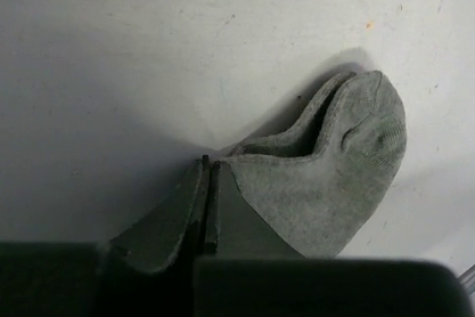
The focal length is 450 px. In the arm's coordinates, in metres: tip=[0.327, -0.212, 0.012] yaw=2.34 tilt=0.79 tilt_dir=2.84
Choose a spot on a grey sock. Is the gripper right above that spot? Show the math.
Grey sock: at (314, 198)
Spot straight below the gripper: (203, 163)
Offset right in the picture ~ 0.047 m
Offset up in the picture ~ -0.035 m
Picture right, in the arm's axes = (cos(yaw), sin(yaw)) = (cos(2.34), sin(2.34)) = (-0.696, 0.718)
Picture up, in the arm's axes = (-sin(yaw), cos(yaw)) = (-0.718, -0.696)
Move = offset right * picture right + offset up * picture up = 0.047 * (-0.696, 0.718) + (-0.035) * (-0.718, -0.696) = (-0.008, 0.058) m
Goal = tip + move = (0.327, -0.212) + (-0.008, 0.058) = (0.319, -0.154) m
Distance to move = sqrt((-0.008)**2 + 0.058**2) = 0.059 m
Lined up (within 0.02 m)? 0.059 >= 0.02, so no
